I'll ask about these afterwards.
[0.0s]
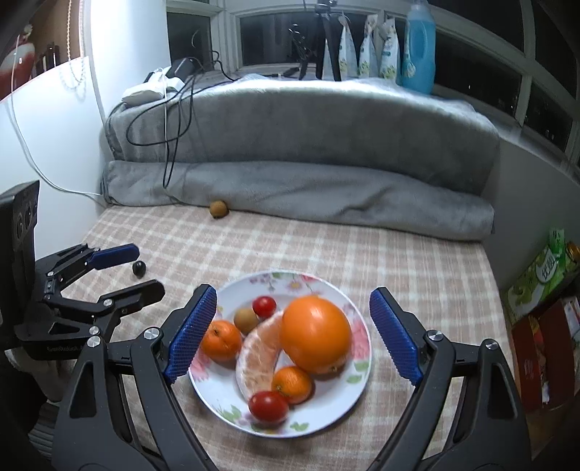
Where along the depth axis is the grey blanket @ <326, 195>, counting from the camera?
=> In camera coordinates, the grey blanket @ <326, 195> has a depth of 34.3 cm.
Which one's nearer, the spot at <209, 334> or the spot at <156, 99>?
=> In this photo, of the spot at <209, 334> and the spot at <156, 99>, the one closer to the camera is the spot at <209, 334>.
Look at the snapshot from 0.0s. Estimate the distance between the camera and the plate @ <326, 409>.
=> The camera's distance to the plate @ <326, 409> comes out to 14.4 cm.
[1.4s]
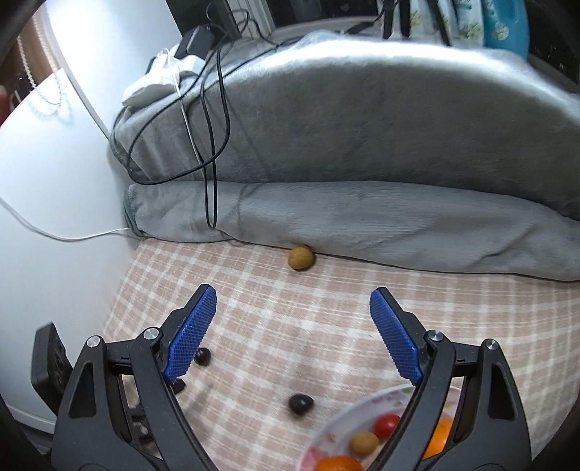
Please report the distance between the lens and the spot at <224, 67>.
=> The spot at <224, 67> lies at roughly 18.4 cm from the camera.
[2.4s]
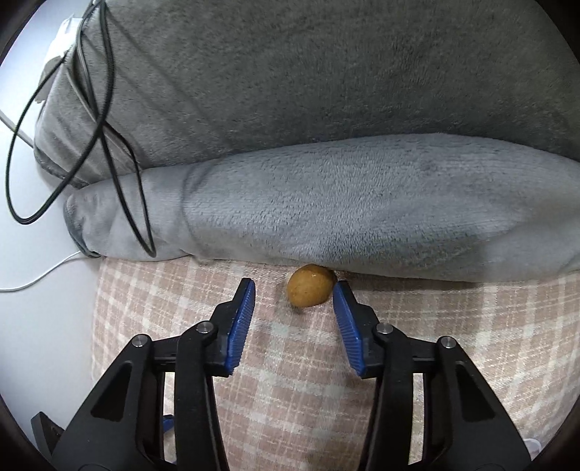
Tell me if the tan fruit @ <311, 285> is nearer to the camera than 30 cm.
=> yes
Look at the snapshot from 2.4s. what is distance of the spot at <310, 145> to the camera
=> The camera sees the spot at <310, 145> at a depth of 10.5 cm.
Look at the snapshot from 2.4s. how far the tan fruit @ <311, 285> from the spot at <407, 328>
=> From the tan fruit @ <311, 285> to the spot at <407, 328> it is 7.0 cm.
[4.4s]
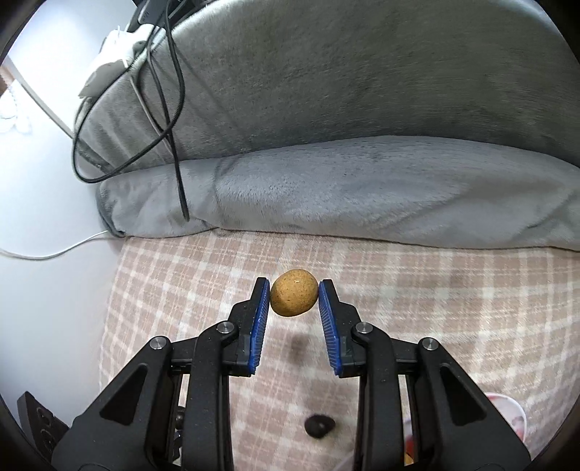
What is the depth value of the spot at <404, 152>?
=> The picture puts the spot at <404, 152> at a depth of 14.0 cm.
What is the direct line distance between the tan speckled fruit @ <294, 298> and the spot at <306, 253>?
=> Between the tan speckled fruit @ <294, 298> and the spot at <306, 253>, the distance is 9.1 cm.
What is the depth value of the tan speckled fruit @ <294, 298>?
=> The tan speckled fruit @ <294, 298> sits 11.8 cm from the camera.
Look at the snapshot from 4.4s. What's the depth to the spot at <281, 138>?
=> The camera's distance to the spot at <281, 138> comes out to 18.3 cm.
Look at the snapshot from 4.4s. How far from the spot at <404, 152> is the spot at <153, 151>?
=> The spot at <153, 151> and the spot at <404, 152> are 27.4 cm apart.
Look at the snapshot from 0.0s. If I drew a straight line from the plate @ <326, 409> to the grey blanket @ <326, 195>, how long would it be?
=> The segment joining the plate @ <326, 409> and the grey blanket @ <326, 195> has a length of 29.0 cm.
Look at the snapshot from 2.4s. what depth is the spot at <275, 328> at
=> Measured from the camera, the spot at <275, 328> is 14.7 cm away.
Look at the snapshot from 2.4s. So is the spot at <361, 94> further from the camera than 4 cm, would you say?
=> yes
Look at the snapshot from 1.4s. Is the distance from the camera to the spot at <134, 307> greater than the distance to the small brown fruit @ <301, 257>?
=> yes
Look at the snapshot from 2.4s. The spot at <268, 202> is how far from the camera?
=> The z-distance from the camera to the spot at <268, 202> is 11.4 cm.
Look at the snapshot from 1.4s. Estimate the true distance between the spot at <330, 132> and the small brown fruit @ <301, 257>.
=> The straight-line distance between the spot at <330, 132> and the small brown fruit @ <301, 257> is 13.5 cm.
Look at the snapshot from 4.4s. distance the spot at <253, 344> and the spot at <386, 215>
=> The 3D distance between the spot at <253, 344> and the spot at <386, 215> comes to 13.0 cm.
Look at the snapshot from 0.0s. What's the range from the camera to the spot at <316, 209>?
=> The picture puts the spot at <316, 209> at a depth of 34.8 cm.
